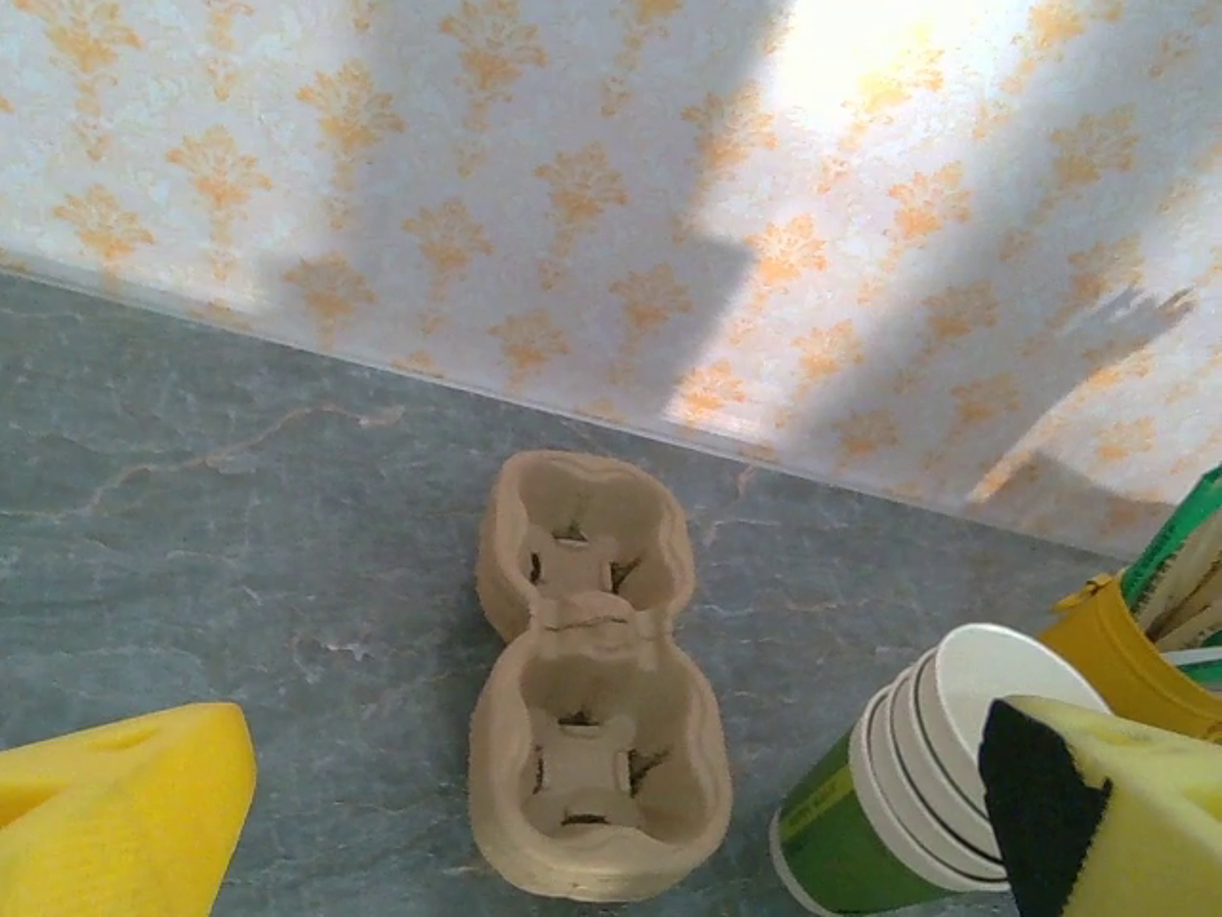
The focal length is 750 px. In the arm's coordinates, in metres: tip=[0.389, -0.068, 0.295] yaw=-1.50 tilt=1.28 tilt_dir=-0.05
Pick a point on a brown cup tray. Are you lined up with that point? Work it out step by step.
Brown cup tray: at (590, 688)
Going straight down, the gripper lands: below the image
Error right in the image ≈ 0.074 m
Error up in the image ≈ 0.135 m
Image right, in the arm's axes = (cos(yaw), sin(yaw)) = (cos(-1.50), sin(-1.50)) = (0.071, -0.997)
Image up, in the arm's axes = (-sin(yaw), cos(yaw)) = (0.997, 0.071)
Move = error right × image right + error up × image up = 0.074 × (0.071, -0.997) + 0.135 × (0.997, 0.071) = (0.140, -0.064) m
New position = tip + move = (0.389, -0.068) + (0.140, -0.064) = (0.529, -0.132) m
Length of the move = √(0.140² + (-0.064)²) = 0.154 m
Lined up (within 0.02 m)? 0.154 ≥ 0.02, so no
